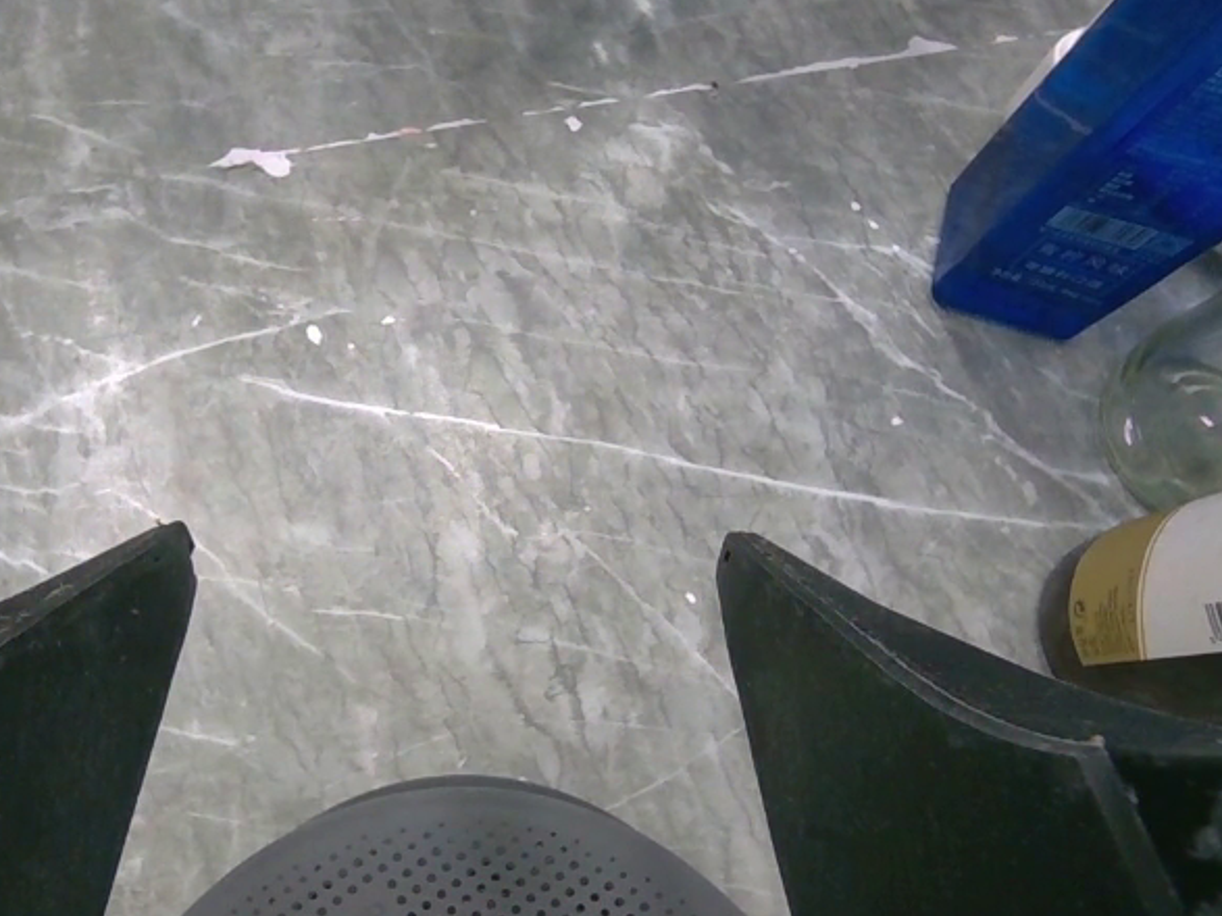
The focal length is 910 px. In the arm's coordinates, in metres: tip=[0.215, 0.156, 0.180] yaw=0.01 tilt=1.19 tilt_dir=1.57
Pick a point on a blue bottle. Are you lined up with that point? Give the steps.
Blue bottle: pixel (1183, 121)
Spot straight below the gripper: (460, 652)
Error right in the picture ≈ 0.198 m
Error up in the picture ≈ 0.131 m
Picture right, in the arm's axes = (cos(yaw), sin(yaw)) = (cos(0.01), sin(0.01)) = (1.000, 0.010)
Picture up, in the arm's axes = (-sin(yaw), cos(yaw)) = (-0.010, 1.000)
Move = error right · picture right + error up · picture up = 0.198 · (1.000, 0.010) + 0.131 · (-0.010, 1.000) = (0.197, 0.133) m
New position = tip + move = (0.215, 0.156) + (0.197, 0.133) = (0.412, 0.289) m
Distance to move = √(0.197² + 0.133²) = 0.238 m
Lined up (within 0.02 m)? 0.238 ≥ 0.02, so no
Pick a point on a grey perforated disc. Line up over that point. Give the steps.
Grey perforated disc: pixel (452, 860)
Spot straight below the gripper: (460, 652)
Error right in the picture ≈ -0.001 m
Error up in the picture ≈ -0.059 m
Picture right, in the arm's axes = (cos(yaw), sin(yaw)) = (cos(0.01), sin(0.01)) = (1.000, 0.010)
Picture up, in the arm's axes = (-sin(yaw), cos(yaw)) = (-0.010, 1.000)
Move = error right · picture right + error up · picture up = -0.001 · (1.000, 0.010) + (-0.059) · (-0.010, 1.000) = (0.000, -0.059) m
New position = tip + move = (0.215, 0.156) + (0.000, -0.059) = (0.215, 0.097) m
Distance to move = √(0.000² + (-0.059)²) = 0.059 m
Lined up already (within 0.02 m)? 0.059 ≥ 0.02, so no
